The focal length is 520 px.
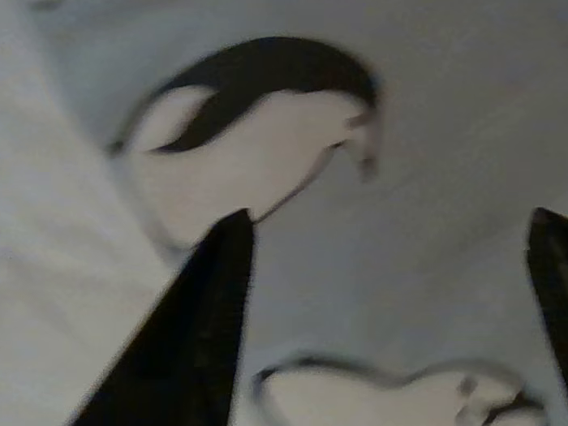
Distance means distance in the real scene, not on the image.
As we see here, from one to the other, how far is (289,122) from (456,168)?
5.6cm

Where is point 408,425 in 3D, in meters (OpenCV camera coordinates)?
(0.045, 0.077, 0.181)

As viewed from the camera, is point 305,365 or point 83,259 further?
point 83,259

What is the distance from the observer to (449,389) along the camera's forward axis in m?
0.170

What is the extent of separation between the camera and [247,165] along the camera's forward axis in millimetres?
187

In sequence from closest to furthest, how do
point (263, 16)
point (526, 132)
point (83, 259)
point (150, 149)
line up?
point (526, 132) < point (263, 16) < point (150, 149) < point (83, 259)

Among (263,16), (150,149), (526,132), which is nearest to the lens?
(526,132)

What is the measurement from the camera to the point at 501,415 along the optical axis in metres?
0.166

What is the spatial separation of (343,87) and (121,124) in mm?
102

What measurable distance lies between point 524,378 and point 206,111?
0.141 meters

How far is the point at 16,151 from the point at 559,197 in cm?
35.4

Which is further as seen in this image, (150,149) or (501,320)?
(150,149)

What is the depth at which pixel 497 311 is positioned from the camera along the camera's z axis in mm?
156

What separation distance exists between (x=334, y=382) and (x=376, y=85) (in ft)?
0.354

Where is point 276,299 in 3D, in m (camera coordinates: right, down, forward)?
(-0.003, 0.032, 0.196)

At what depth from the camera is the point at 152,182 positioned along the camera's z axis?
220 millimetres

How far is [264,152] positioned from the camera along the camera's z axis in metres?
0.181

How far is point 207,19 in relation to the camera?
0.594 ft

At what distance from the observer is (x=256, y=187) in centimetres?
18.7

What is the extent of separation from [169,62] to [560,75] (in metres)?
0.130

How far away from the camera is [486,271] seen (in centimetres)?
15.4

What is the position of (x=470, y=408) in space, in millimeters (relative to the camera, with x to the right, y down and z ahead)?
(63, 67, 169)
